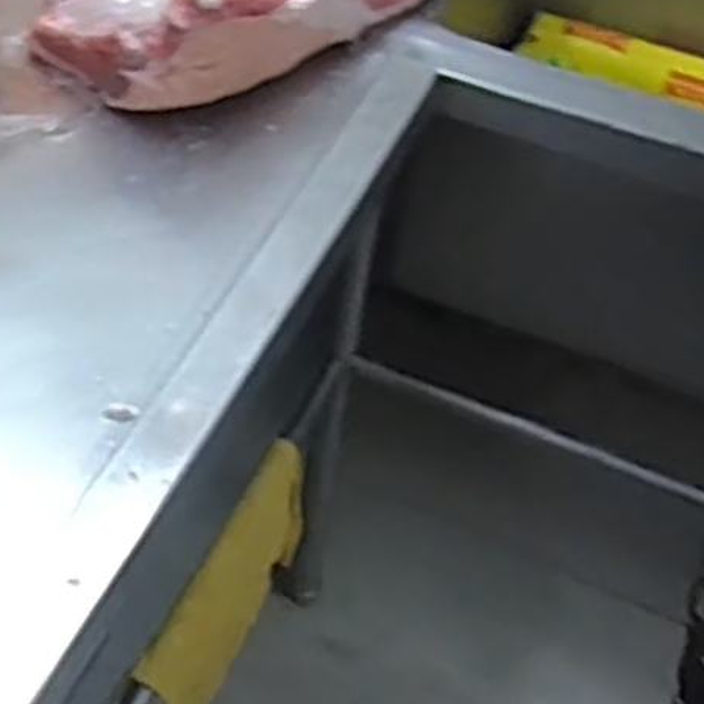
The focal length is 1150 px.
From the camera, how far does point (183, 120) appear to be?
0.845 meters

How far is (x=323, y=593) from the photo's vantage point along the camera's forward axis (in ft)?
5.016

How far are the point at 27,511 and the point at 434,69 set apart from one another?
46.8 cm

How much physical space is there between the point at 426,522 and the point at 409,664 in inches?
7.52

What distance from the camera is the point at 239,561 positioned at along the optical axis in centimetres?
111.5

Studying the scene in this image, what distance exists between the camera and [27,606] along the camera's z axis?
55.1 cm

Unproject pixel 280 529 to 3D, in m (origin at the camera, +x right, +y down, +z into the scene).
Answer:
(-0.076, 0.180, 1.183)

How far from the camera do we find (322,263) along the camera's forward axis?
0.724 m

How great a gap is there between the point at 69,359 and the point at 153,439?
3.80 inches

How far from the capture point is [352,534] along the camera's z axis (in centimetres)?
156.1

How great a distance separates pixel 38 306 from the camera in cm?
71.0

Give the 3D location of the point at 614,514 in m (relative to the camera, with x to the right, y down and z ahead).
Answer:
(0.343, 0.214, 1.631)

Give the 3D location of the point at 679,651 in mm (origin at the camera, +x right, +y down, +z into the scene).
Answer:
(416, 386, 1608)

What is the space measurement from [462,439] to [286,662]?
14.95 inches

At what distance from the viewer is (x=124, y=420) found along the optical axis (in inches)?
25.78

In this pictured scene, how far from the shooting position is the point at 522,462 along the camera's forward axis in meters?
1.606
